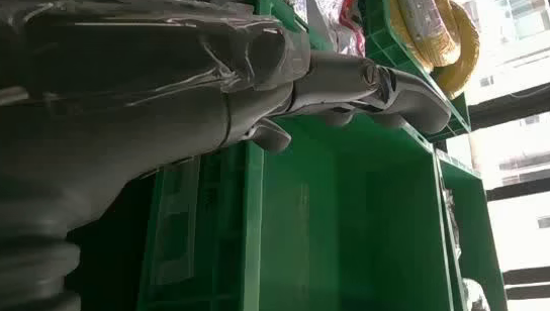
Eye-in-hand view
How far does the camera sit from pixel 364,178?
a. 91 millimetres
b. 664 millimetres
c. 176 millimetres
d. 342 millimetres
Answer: b.
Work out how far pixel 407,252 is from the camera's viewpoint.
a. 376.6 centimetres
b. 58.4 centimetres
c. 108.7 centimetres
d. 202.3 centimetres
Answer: b.
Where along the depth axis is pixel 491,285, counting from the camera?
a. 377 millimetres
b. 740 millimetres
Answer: b.
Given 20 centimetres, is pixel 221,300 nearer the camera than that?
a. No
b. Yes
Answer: a.
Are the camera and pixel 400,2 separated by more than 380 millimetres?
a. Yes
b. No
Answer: a.
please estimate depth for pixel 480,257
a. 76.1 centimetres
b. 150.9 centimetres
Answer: a.
